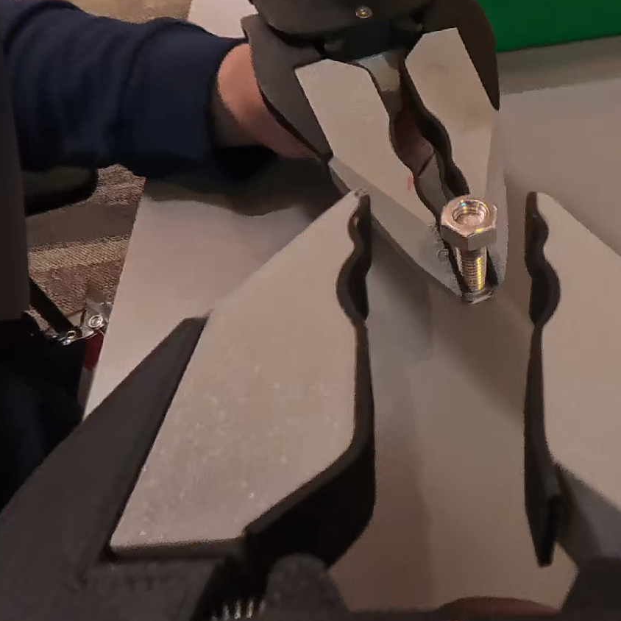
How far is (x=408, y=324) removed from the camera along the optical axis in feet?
0.91

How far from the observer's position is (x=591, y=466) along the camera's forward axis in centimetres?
6.7

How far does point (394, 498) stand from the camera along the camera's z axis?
232mm

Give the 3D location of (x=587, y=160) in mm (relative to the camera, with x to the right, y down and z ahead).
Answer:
(162, -87, 312)

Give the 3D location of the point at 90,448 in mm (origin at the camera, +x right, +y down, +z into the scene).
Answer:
(-25, 16, 83)

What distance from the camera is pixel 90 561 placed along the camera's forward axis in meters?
0.07

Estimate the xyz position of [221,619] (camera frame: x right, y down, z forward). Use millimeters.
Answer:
(-8, 31, 68)

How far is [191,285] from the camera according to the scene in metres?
0.32

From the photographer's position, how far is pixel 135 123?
348 mm

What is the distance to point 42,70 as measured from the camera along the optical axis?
37.3cm

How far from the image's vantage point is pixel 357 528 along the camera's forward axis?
8.1 cm

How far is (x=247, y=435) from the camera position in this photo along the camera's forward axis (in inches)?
3.15
